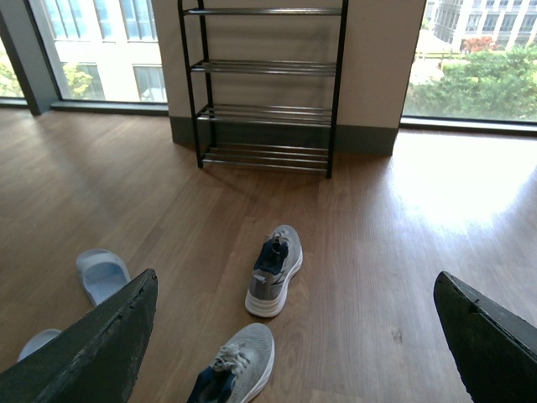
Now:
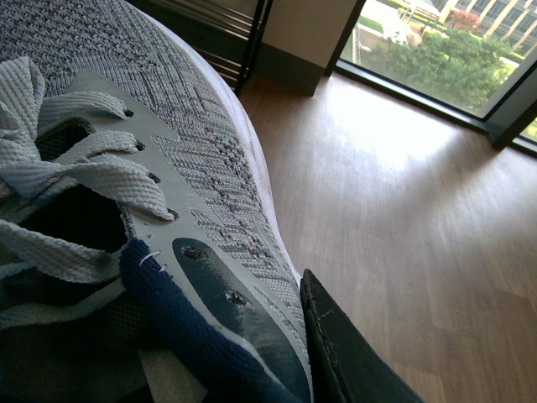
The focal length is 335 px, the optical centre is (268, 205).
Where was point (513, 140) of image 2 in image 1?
out of view
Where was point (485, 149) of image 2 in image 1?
out of view
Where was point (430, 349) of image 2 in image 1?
out of view
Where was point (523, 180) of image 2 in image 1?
out of view
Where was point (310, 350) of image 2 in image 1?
on the gripper
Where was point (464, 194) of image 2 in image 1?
out of view
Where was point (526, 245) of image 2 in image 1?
out of view
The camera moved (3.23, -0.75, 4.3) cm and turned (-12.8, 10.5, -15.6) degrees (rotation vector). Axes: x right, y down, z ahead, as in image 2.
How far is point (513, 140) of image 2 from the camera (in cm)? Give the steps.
Match in image 1: out of view, so can't triangulate
Depth ≈ 152.1 cm
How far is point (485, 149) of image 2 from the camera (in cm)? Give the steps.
Match in image 1: out of view, so can't triangulate
Depth ≈ 148.8 cm
